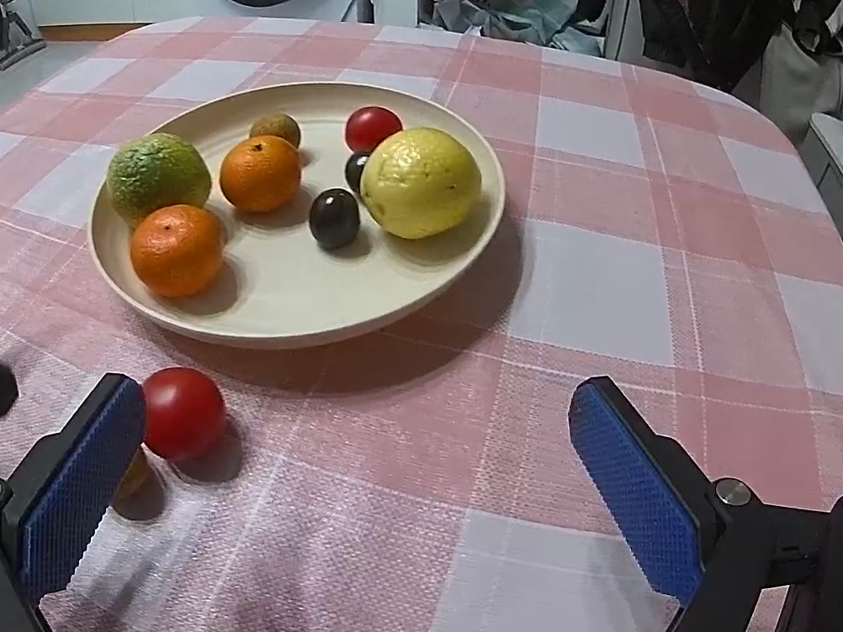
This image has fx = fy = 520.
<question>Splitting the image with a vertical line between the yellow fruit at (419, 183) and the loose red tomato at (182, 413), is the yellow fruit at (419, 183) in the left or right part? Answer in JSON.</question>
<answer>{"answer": "right"}</answer>
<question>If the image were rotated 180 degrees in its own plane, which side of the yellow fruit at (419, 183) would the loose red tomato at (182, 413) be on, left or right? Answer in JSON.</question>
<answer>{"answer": "right"}</answer>
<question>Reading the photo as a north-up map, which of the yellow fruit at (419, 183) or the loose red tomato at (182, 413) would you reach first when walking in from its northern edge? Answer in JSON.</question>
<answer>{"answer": "the yellow fruit"}</answer>
